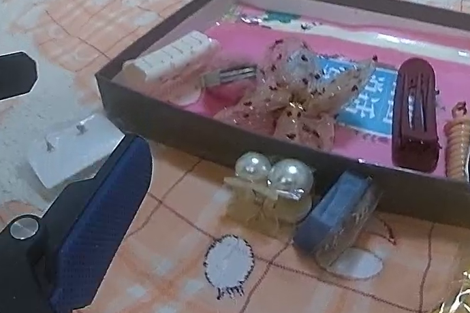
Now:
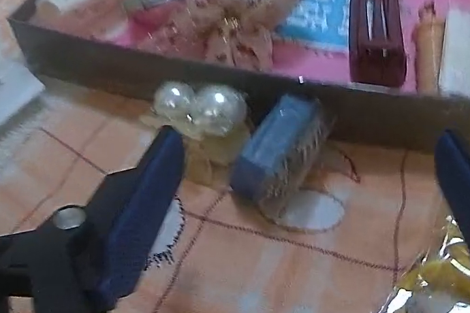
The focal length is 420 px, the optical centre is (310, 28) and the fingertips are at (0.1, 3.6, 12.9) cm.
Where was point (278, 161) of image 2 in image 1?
[338, 223]
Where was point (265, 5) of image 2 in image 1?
[328, 96]
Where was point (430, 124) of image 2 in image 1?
[456, 203]
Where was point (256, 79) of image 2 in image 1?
[320, 157]
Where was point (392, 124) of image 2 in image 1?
[425, 200]
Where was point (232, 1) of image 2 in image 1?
[299, 87]
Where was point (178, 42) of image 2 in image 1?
[252, 118]
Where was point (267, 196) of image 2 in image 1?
[324, 249]
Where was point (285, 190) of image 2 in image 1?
[338, 246]
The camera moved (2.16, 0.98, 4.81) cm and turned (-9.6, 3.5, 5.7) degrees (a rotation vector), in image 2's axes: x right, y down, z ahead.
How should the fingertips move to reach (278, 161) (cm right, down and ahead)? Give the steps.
Match in image 1: (338, 223)
Lens distortion: too large to triangulate
Estimated depth ≈ 15.0 cm
Right of the camera ≈ -1.2 cm
Down from the camera ≈ 4.9 cm
Offset = (right, down, depth) - fingertips = (-1.2, 4.9, 15.0) - (0.1, 3.6, 12.9) = (-1.3, 1.3, 2.1) cm
Is that point where the fingertips would close? no
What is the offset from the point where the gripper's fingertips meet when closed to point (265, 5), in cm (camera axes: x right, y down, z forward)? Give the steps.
Match in image 1: (328, 96)
Lens distortion: small
Corrected for the turn = (328, 96) rotated by (9.6, -3.5, -5.7) degrees = (305, 24)
Shift in x = 305 - 265 = 40 px
Pixels from centre = 305 - 310 = -5 px
Depth = (focal length * move right - pixels from centre * move ahead) / shift = (420 * 2.16 - (-5) * 4.81) / 40 = (907.2 - (-24.05)) / 40 = 931.25 / 40 = 23.3 cm
Right of the camera = (x - centre x) * depth / focal length = (265 - 310) * 23.3 / 420 = -2.5 cm
Down from the camera = (y - centre y) * depth / focal length = (5 - 28) * 23.3 / 420 = -1.3 cm
Offset = (right, down, depth) - fingertips = (-2.5, -1.3, 23.3) - (0.1, 3.6, 12.9) = (-2.6, -4.9, 10.4) cm
Is that point where the fingertips would close? no
